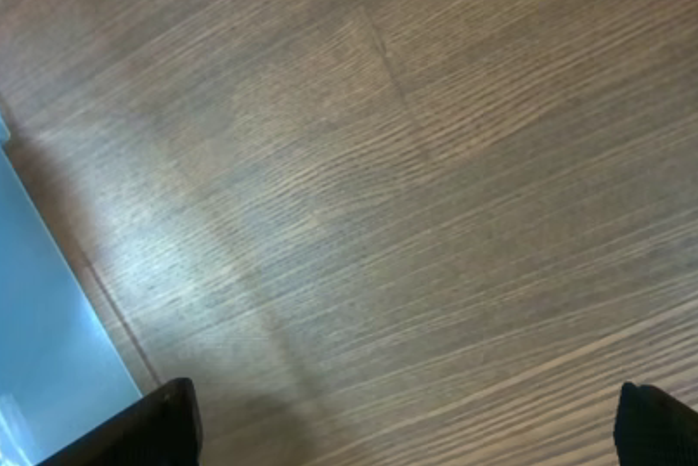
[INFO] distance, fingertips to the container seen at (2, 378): 270 mm
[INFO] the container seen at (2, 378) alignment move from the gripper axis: left: 202 mm, down: 117 mm
